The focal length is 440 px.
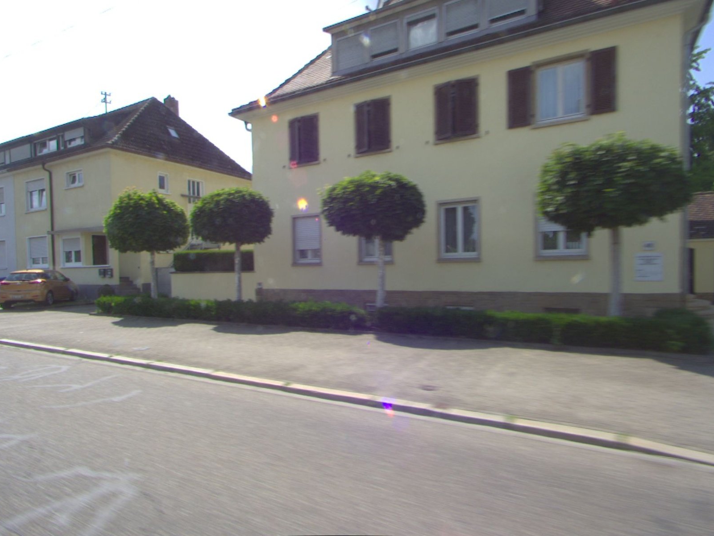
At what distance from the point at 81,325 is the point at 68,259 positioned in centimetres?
1227

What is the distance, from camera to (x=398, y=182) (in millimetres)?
10123

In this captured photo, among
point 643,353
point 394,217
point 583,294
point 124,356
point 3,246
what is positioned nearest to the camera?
point 643,353

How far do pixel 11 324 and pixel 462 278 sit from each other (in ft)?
43.3

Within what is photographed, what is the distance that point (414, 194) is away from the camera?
33.2 ft

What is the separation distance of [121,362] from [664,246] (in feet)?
36.8

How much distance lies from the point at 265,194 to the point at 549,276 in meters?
9.34

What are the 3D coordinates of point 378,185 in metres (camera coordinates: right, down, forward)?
(0.49, -1.81, 10.08)

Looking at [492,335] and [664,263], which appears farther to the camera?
[664,263]

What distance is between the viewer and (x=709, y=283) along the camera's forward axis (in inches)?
653

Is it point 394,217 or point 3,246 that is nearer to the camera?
point 394,217

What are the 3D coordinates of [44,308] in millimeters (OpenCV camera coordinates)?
(-12553, 1564, 17084)

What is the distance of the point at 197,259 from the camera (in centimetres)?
1697

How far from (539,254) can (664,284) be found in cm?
259

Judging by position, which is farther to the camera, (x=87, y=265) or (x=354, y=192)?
(x=87, y=265)

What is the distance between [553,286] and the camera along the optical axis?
1085 centimetres

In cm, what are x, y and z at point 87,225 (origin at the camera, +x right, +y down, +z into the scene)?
(-1289, -195, 2043)

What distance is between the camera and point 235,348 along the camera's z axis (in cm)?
829

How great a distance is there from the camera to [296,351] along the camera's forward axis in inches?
309

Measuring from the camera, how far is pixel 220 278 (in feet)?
53.4

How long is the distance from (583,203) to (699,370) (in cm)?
287

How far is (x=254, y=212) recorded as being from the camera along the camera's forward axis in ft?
39.6

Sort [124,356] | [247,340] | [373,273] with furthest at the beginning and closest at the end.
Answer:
[373,273] → [247,340] → [124,356]
